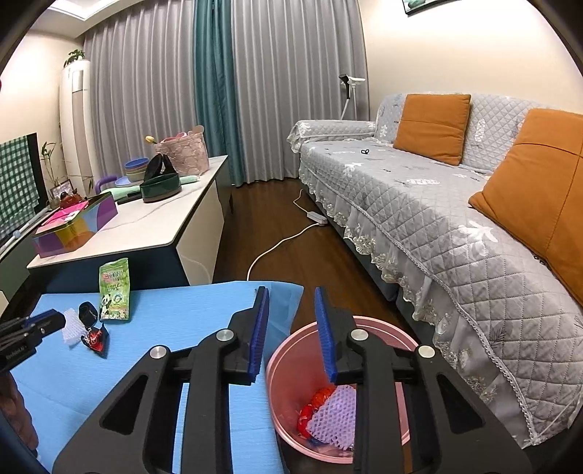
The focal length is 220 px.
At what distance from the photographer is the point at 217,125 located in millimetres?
1838

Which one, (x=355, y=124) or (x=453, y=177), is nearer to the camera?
(x=453, y=177)

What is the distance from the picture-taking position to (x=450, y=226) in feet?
1.203

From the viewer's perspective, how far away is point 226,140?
6.333 ft

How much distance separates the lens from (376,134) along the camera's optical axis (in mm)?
1608

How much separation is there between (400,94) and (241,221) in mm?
1495

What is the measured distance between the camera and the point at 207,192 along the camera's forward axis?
2.328 feet

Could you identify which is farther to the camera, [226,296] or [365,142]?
[365,142]

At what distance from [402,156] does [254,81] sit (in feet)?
5.216

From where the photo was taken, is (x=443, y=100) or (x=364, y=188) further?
(x=443, y=100)

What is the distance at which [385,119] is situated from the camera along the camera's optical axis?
147.9 cm

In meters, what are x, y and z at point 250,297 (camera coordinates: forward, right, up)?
(0.380, -0.072, -0.102)

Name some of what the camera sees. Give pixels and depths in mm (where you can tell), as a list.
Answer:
- pink bin (291, 368): 339 mm
- purple foam net (333, 416)
- grey sofa (437, 204): 428 mm
- packet (114, 295): 328 mm
- white cable (277, 244)

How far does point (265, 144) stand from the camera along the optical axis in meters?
2.045

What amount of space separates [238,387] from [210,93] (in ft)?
7.233

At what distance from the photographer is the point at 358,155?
1.001 metres

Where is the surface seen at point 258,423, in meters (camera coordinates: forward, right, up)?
(0.188, -0.037, -0.208)

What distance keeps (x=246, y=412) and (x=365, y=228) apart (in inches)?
26.00
